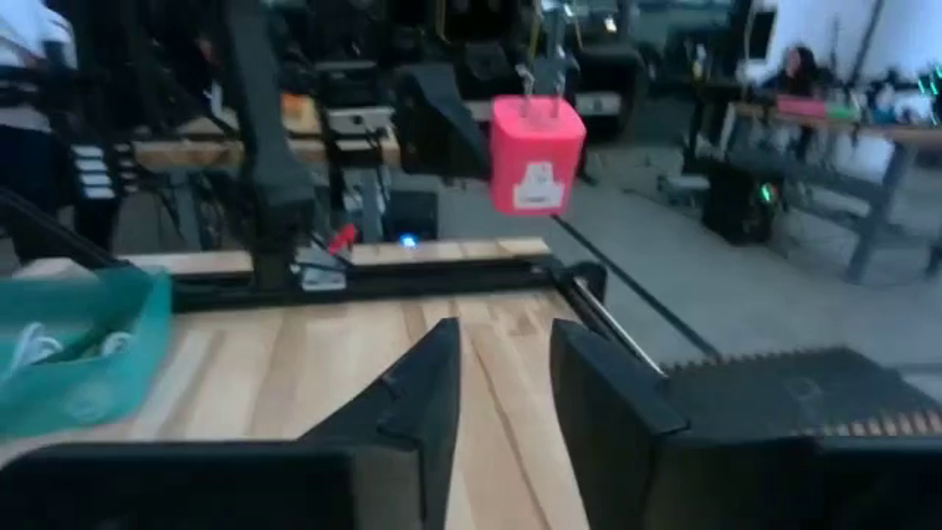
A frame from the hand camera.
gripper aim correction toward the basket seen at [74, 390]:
327 millimeters left; 175 millimeters down.
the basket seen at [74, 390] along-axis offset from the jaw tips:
222 millimeters.
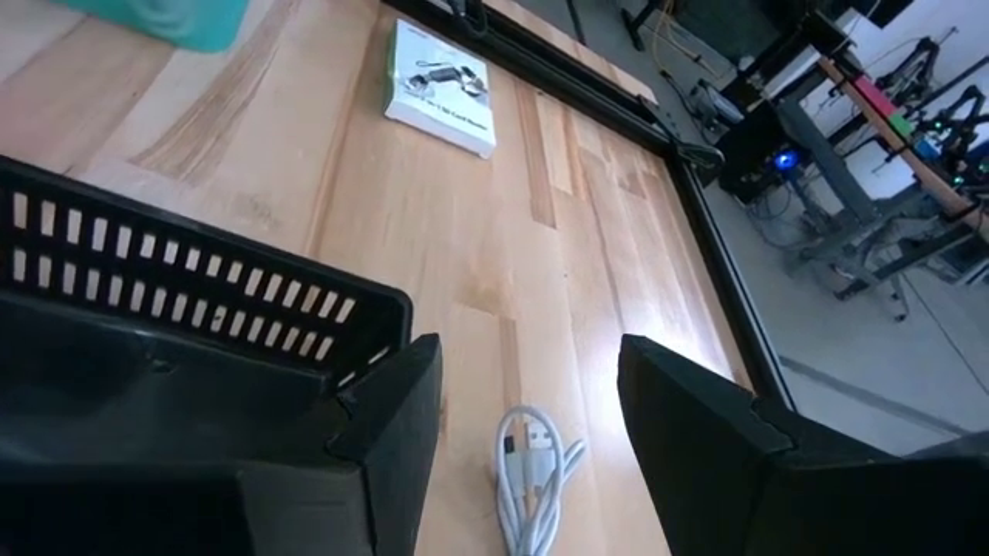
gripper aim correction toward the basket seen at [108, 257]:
139 millimeters left; 2 millimeters up.
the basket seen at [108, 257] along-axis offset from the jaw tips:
62 millimeters.
